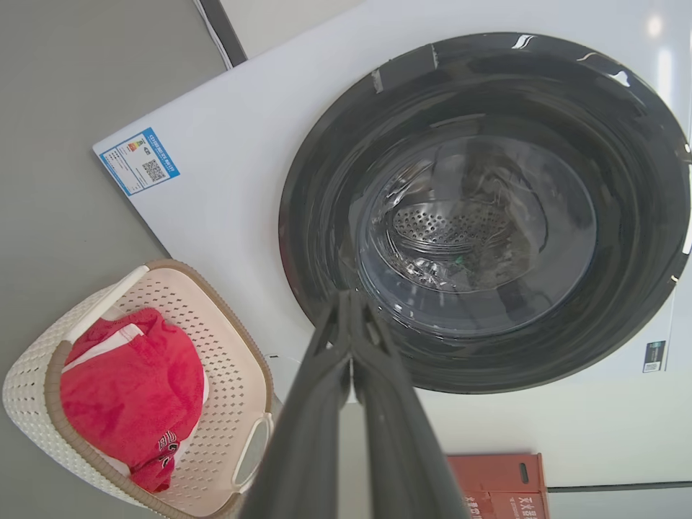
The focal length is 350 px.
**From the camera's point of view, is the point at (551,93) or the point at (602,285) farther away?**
The point at (602,285) is the more distant one.

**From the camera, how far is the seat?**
I don't see the seat anywhere in the frame.

